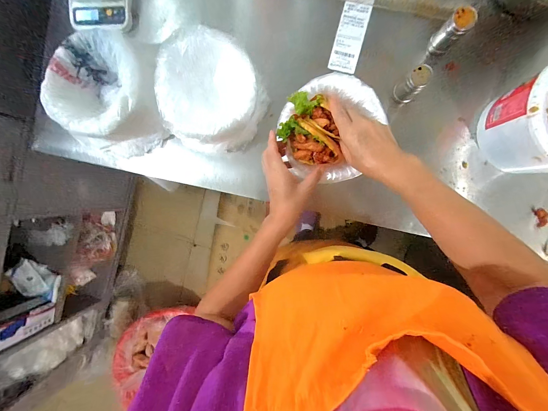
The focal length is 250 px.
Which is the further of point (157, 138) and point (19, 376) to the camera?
point (19, 376)

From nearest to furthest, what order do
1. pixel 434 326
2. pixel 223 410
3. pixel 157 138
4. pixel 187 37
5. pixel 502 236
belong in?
pixel 223 410 < pixel 434 326 < pixel 502 236 < pixel 187 37 < pixel 157 138

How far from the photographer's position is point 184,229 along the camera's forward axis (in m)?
1.41

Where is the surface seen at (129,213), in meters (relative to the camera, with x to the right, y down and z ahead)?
(-0.766, 0.041, 1.308)

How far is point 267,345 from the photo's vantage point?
8.64 inches

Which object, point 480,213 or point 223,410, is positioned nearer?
point 223,410

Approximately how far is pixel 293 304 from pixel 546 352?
0.22m

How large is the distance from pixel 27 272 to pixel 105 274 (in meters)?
0.35

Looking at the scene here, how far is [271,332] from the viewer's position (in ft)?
0.77

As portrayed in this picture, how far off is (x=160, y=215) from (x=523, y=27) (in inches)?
57.72

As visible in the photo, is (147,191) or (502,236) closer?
(502,236)

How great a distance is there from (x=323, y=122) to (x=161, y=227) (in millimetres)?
1236

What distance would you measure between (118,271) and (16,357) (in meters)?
0.48

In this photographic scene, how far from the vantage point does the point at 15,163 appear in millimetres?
869

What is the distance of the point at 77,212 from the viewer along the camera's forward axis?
43.72 inches

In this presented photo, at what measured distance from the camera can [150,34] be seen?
605mm

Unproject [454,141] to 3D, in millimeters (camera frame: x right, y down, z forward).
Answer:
(369, -130, 506)

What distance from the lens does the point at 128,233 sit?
4.383 feet

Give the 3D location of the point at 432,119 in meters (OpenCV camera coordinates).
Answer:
(0.337, -0.184, 0.527)

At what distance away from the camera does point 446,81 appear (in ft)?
1.64

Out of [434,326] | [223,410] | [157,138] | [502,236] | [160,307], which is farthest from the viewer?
[160,307]

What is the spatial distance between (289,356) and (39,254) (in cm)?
128.3

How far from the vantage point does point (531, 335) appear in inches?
8.88
